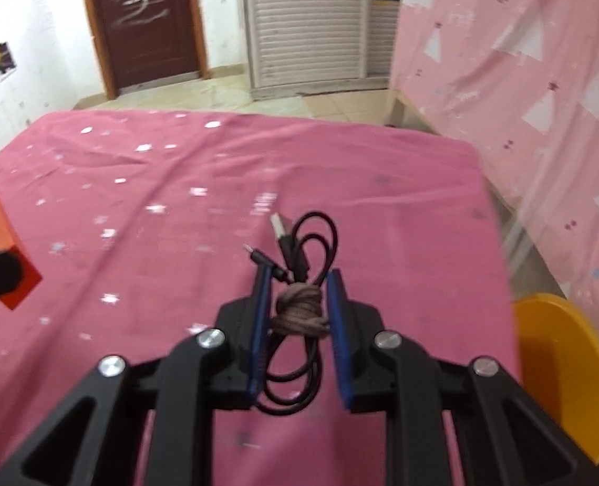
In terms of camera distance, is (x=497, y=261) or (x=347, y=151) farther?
(x=347, y=151)

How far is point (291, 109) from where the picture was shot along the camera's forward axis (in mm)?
1869

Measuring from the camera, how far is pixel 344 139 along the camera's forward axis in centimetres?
26.8

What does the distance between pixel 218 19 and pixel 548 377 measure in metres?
2.662

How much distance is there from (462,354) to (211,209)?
18.1 centimetres

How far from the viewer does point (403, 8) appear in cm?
119.5

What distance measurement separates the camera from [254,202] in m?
0.222

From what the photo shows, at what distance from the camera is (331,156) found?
255 millimetres

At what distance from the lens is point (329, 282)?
115 millimetres

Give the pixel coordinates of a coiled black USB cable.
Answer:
[302, 250]

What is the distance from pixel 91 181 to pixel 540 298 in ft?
1.512

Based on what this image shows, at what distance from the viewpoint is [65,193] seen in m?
0.233

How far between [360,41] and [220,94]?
1039 mm

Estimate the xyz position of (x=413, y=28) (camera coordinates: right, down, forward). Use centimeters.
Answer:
(53.6, -97.6, 118.4)

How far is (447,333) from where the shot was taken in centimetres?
15.4

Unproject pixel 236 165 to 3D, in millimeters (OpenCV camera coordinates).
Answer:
(-51, -62, 250)

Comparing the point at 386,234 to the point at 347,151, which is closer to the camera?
the point at 386,234
